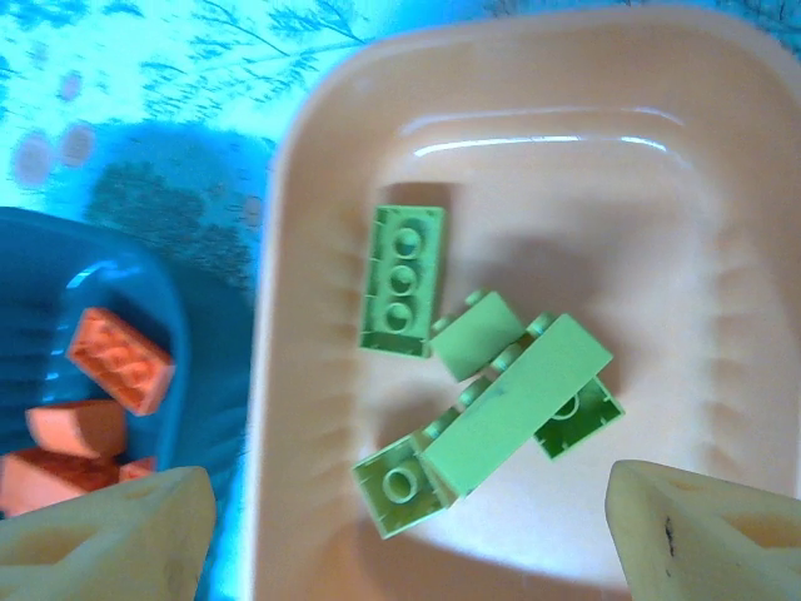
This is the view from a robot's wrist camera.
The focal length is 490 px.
To drag the long green brick located at x=566, y=357 away from the centre of the photo, which way should it be pulled, left or right?
right

Suppose the image is mirrored so that its top and bottom trade places. Is the long green brick located at x=566, y=357 then on the left or right side?
right

